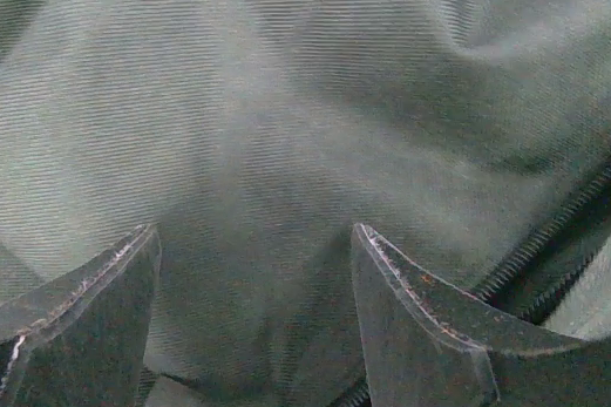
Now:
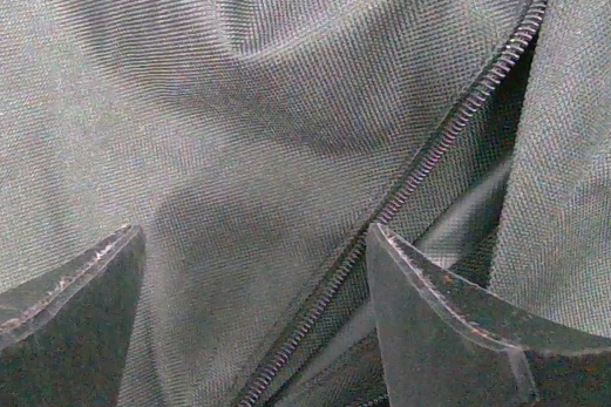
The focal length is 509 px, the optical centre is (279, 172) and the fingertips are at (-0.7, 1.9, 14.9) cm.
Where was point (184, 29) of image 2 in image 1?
[397, 17]
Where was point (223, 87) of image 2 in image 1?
[418, 85]
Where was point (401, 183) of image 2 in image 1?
[559, 208]
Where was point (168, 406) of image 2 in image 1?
[274, 384]
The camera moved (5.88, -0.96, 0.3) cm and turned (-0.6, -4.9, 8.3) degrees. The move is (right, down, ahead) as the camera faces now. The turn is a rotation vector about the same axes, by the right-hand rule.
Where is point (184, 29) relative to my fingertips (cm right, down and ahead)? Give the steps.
In image 1: (397, 17)
Lens distortion: small
With the camera's turn undone = (397, 17) rotated by (0.6, 4.9, -8.3) degrees = (419, -11)
Disparity in x = 419 − 184 = 235 px
Pixels from centre = 419 − 279 = 140 px
Depth = (focal length × move right − pixels from centre × move ahead) / disparity = (509 × 5.88 − 140 × 0.3) / 235 = (2992.92 − 42) / 235 = 2950.92 / 235 = 12.6 cm
Right of the camera = (x − centre x) × depth / focal length = (184 − 279) × 12.6 / 509 = -2.4 cm
Down from the camera = (y − centre y) × depth / focal length = (29 − 172) × 12.6 / 509 = -3.5 cm
Offset = (right, down, depth) − fingertips = (-2.4, -3.5, 12.6) − (-0.7, 1.9, 14.9) = (-1.7, -5.4, -2.3) cm
If I closed now, would that point be between the fingertips? no
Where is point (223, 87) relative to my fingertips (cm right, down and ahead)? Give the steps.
In image 1: (418, 85)
Lens distortion: small
With the camera's turn undone = (418, 85) rotated by (0.6, 4.9, -8.3) degrees = (451, 54)
Disparity in x = 451 − 223 = 228 px
Pixels from centre = 451 − 279 = 172 px
Depth = (focal length × move right − pixels from centre × move ahead) / disparity = (509 × 5.88 − 172 × 0.3) / 228 = (2992.92 − 51.6) / 228 = 2941.32 / 228 = 12.9 cm
Right of the camera = (x − centre x) × depth / focal length = (223 − 279) × 12.9 / 509 = -1.4 cm
Down from the camera = (y − centre y) × depth / focal length = (87 − 172) × 12.9 / 509 = -2.2 cm
Offset = (right, down, depth) − fingertips = (-1.4, -2.2, 12.9) − (-0.7, 1.9, 14.9) = (-0.7, -4.1, -2.0) cm
If I closed now, would that point be between the fingertips? no
